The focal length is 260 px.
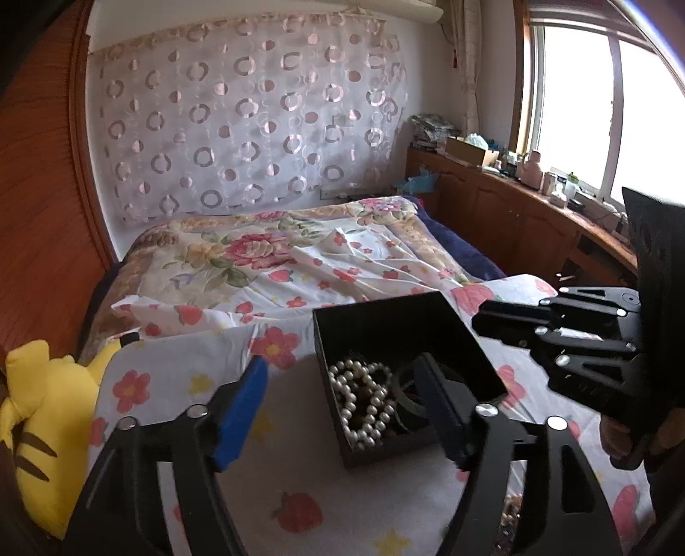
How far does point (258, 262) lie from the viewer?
853 millimetres

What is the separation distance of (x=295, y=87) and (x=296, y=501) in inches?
77.48

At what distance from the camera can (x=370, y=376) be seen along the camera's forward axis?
0.223m

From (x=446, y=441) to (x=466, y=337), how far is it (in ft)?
0.506

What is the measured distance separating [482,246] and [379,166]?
1009 millimetres

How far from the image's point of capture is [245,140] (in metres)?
1.483

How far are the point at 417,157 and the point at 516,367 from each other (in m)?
2.005

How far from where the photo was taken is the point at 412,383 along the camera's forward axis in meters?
0.213

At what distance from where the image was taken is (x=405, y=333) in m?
0.255

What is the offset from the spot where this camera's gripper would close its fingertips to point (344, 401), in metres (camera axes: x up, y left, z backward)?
(-0.053, -0.002, -0.066)

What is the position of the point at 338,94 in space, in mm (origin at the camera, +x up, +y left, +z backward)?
(1379, 23, -1477)

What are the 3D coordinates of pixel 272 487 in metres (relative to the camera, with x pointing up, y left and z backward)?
(-0.146, 0.051, -0.150)

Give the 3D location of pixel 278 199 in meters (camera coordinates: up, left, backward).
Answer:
(0.682, 0.469, -1.837)

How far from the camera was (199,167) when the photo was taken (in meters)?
1.467

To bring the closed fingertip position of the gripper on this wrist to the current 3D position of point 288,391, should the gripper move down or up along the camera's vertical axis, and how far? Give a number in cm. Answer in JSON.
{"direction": "down", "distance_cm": 5.5}

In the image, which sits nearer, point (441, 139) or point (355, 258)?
point (355, 258)

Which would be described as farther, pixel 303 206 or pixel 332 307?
pixel 303 206

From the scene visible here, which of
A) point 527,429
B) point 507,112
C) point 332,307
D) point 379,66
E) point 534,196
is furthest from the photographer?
point 379,66

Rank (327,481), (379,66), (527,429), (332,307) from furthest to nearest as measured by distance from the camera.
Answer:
(379,66)
(332,307)
(327,481)
(527,429)

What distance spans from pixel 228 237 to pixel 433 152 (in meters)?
1.620

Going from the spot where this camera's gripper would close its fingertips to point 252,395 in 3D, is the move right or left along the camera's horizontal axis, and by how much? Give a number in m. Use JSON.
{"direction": "left", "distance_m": 0.035}

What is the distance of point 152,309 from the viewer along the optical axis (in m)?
0.510

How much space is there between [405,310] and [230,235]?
958mm

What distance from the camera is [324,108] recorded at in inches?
59.95

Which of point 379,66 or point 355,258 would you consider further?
point 379,66

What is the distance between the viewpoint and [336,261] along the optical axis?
865mm

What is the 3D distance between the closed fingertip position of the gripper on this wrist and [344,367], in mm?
94
